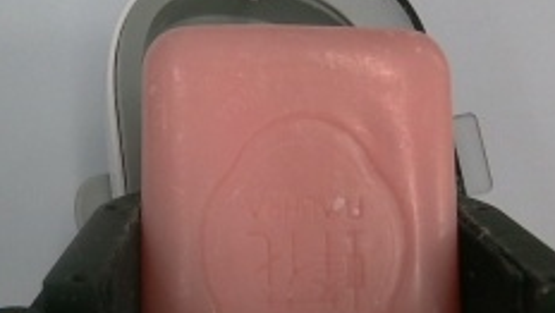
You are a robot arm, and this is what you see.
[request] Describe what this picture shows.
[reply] A pink bar of soap with an embossed emblem is seen close up between two dark gripper fingers, with a pale-rimmed container partly visible behind it.
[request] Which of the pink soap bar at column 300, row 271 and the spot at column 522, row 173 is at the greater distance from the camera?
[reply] the spot at column 522, row 173
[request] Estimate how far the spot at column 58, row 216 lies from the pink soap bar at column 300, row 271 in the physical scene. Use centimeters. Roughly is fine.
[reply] 12 centimetres
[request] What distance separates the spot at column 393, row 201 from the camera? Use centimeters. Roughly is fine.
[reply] 7 centimetres
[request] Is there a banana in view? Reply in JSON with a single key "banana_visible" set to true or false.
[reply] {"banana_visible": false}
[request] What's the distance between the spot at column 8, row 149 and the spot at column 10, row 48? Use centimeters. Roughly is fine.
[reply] 4 centimetres
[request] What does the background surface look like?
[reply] It is a plain, pale grey or whitish surface.
